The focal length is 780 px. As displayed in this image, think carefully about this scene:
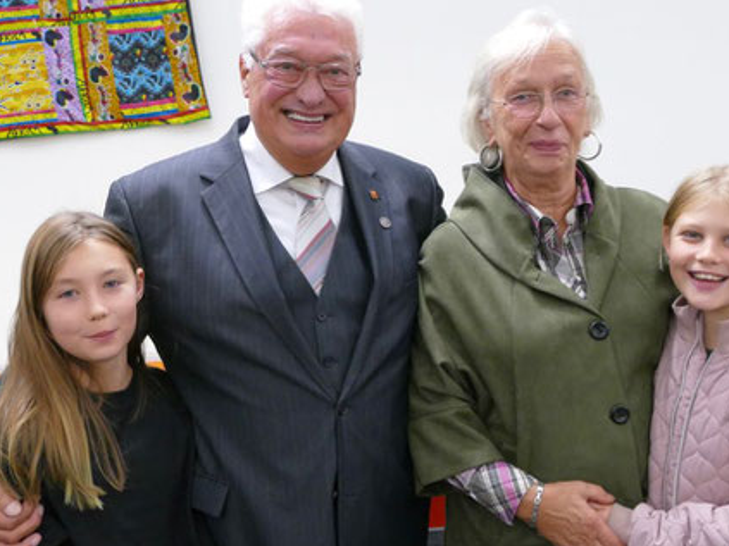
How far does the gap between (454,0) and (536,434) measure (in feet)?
5.71

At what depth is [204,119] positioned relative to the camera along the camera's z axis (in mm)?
2748

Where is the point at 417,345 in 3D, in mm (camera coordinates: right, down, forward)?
(107, 144, 1547)

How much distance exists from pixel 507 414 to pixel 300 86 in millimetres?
719

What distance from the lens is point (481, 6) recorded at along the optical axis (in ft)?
8.70

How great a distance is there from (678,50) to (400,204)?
1557mm

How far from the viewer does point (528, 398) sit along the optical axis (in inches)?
55.8

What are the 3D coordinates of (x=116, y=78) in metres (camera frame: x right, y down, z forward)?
(-0.85, -0.67, 2.70)

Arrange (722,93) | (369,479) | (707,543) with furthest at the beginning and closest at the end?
(722,93)
(369,479)
(707,543)

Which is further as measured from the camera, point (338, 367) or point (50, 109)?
point (50, 109)

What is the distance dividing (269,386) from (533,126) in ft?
2.26

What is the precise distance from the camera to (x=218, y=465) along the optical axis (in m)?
1.52

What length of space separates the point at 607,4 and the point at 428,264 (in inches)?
62.5

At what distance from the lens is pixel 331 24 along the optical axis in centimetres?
143

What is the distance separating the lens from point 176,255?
1491 mm

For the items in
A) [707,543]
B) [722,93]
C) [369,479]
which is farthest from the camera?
[722,93]

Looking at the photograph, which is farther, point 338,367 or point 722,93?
point 722,93

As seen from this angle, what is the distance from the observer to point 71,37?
2.68 meters

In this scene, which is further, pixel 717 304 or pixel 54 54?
pixel 54 54

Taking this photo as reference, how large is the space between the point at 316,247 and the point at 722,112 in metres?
1.84

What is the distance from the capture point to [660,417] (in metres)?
1.41

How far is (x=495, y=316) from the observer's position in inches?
56.1

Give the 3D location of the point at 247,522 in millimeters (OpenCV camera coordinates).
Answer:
(-222, 475, 1501)
